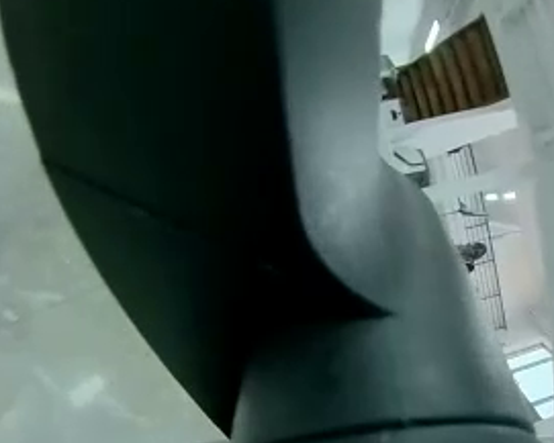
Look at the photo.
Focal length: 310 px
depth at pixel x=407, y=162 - 412 centimeters
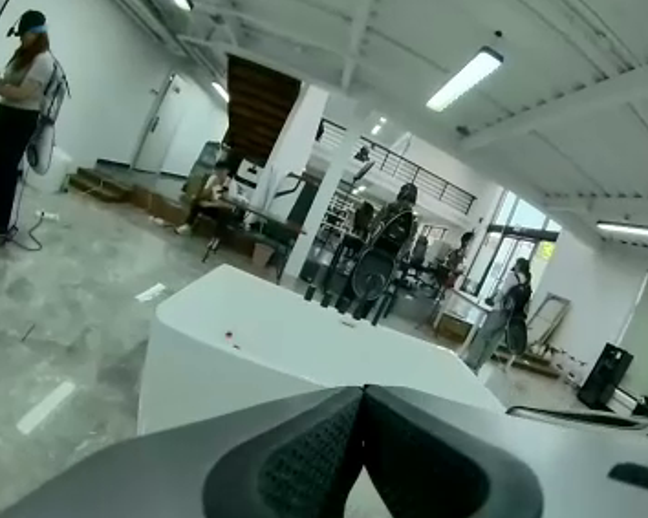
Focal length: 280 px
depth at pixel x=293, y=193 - 436 centimeters
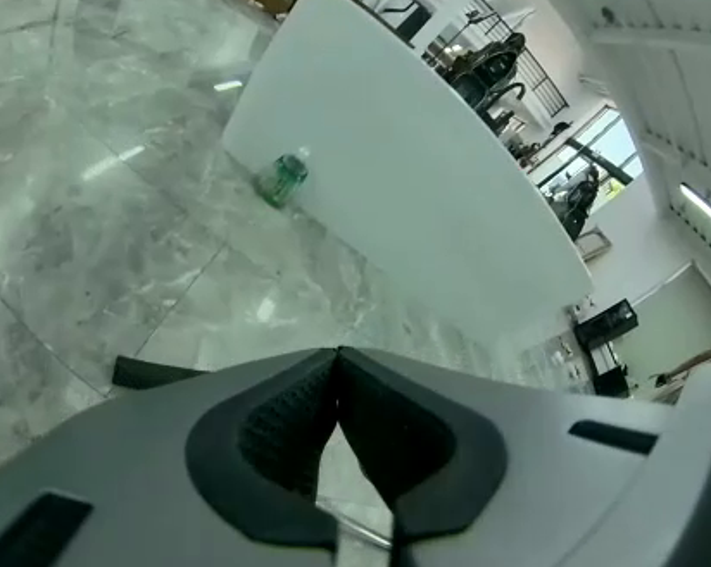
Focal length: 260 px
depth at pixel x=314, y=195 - 77 centimeters
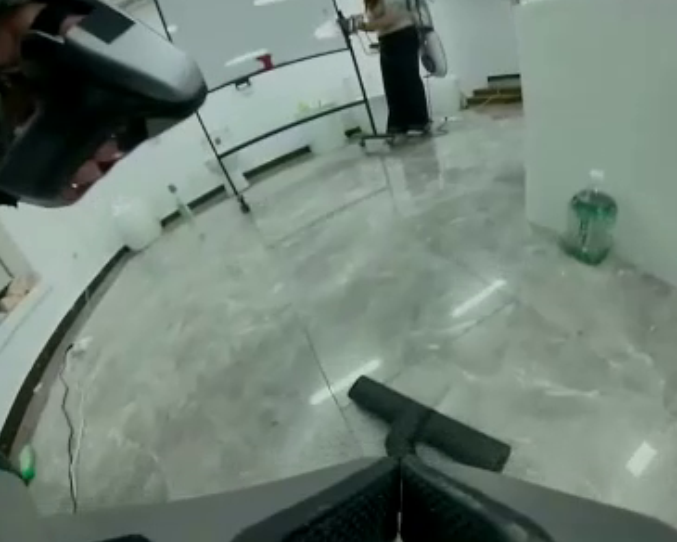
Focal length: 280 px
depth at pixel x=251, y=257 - 128 centimeters
